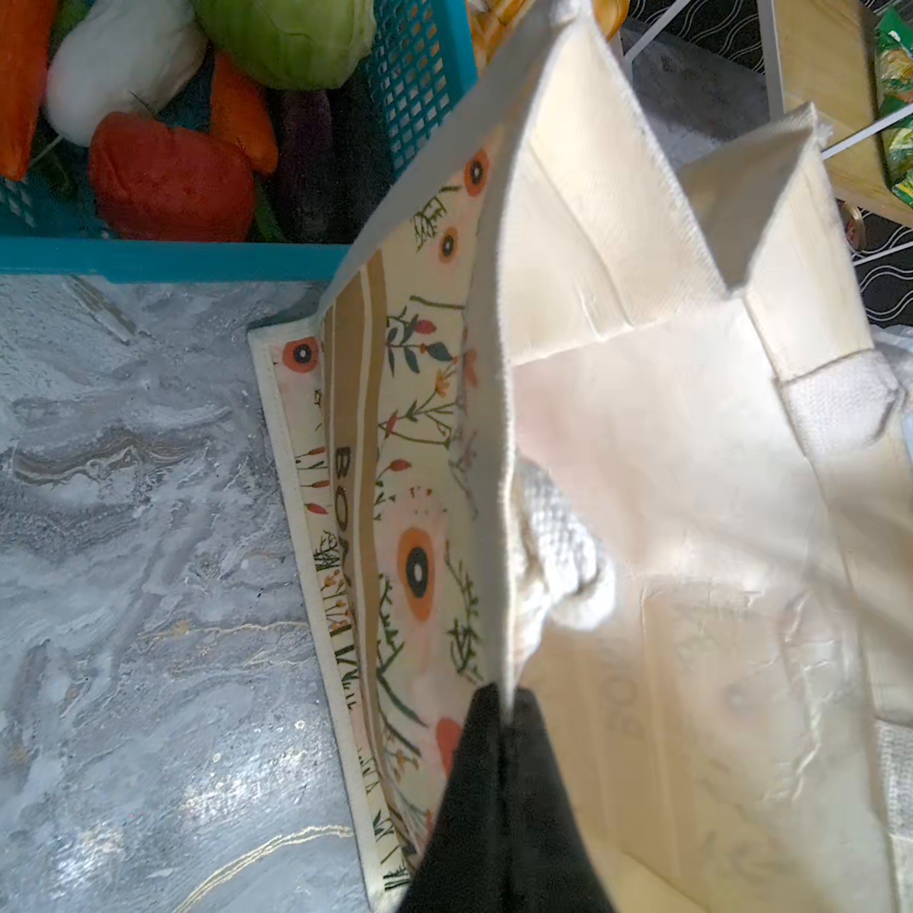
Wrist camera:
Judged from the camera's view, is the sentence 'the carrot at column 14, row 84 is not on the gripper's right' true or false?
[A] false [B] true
B
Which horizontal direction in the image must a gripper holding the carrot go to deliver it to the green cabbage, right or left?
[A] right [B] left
A
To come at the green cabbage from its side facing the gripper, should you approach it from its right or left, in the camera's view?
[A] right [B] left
A
